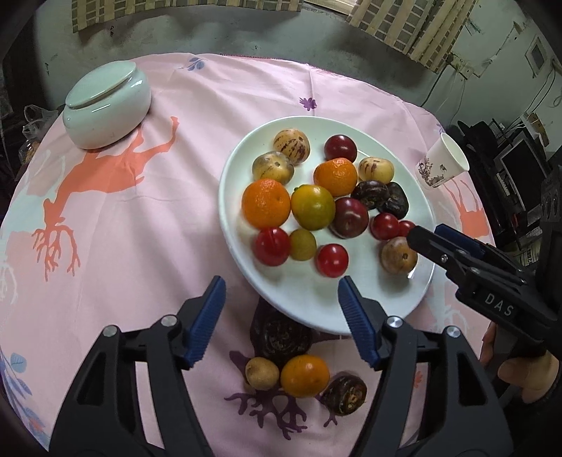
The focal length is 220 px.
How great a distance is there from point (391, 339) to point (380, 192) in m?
0.175

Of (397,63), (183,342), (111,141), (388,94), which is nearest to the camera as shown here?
(183,342)

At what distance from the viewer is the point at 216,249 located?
0.189 meters

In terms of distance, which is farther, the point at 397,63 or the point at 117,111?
the point at 397,63

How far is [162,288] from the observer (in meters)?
0.162

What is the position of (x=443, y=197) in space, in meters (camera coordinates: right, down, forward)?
(0.291, -0.047, 0.306)

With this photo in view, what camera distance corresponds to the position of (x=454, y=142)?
0.262 m

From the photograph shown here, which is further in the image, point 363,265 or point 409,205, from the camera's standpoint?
point 409,205

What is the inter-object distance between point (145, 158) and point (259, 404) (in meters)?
0.281

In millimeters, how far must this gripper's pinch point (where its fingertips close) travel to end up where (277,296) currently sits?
36

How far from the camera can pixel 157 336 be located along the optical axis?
0.062 meters

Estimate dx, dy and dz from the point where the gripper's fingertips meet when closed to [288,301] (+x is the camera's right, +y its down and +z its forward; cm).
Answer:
(0.6, 2.7, 3.3)

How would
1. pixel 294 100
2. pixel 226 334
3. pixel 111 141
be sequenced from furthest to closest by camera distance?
pixel 294 100 → pixel 111 141 → pixel 226 334

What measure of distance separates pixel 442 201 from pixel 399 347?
13.90 inches

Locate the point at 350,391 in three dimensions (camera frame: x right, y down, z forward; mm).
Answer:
(61, 148, 140)

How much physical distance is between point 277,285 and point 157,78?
15.01 inches

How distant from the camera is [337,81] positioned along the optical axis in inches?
14.84

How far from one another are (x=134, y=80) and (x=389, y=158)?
1.200 feet

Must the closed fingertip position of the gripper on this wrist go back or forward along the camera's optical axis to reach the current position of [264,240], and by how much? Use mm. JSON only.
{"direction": "forward", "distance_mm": 41}

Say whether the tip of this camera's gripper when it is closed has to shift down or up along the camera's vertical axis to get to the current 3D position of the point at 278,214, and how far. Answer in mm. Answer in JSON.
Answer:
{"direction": "up", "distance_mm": 43}

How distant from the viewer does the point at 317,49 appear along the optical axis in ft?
2.209

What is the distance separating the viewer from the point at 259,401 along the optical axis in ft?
0.459

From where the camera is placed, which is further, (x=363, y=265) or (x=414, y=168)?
(x=414, y=168)

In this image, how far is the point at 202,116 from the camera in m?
0.253

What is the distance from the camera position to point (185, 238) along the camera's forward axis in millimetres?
186

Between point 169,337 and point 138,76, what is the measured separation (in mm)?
309

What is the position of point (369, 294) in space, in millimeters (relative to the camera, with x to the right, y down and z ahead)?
(90, 72, 199)
